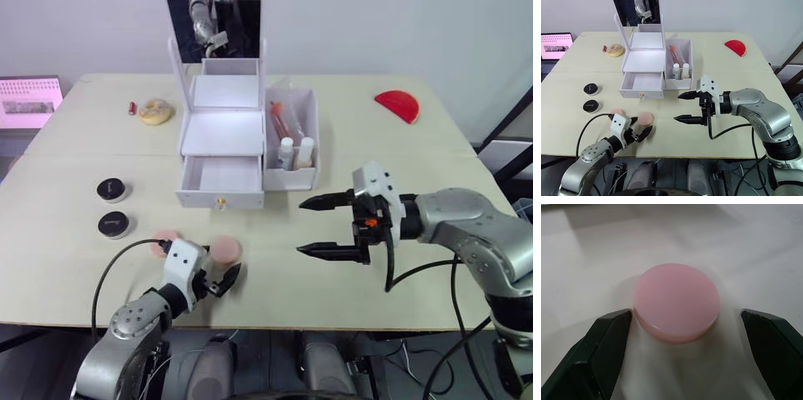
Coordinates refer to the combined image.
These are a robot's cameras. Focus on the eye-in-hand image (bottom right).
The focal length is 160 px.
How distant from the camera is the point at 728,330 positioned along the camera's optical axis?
9.8cm

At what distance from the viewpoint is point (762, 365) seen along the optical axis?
3.17 inches

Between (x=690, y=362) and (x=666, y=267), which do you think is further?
(x=666, y=267)

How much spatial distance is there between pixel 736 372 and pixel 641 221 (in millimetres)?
154

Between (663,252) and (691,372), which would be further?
(663,252)

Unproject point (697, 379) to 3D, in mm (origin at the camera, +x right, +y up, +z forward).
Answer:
(14, -41, 83)

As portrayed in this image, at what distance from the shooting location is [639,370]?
0.085 metres

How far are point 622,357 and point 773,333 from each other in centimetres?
7.5

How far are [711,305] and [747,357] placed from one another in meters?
0.036

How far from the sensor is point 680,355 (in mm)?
87

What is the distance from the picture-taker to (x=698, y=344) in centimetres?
9.0

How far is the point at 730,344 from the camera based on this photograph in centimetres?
9.4

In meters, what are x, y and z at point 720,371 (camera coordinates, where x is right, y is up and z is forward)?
(0.026, -0.038, 0.087)

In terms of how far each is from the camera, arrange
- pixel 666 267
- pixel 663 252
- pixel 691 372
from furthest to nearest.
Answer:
pixel 663 252
pixel 666 267
pixel 691 372

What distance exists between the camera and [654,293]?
0.313 feet

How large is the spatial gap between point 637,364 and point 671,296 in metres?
0.041

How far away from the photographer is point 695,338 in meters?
0.087
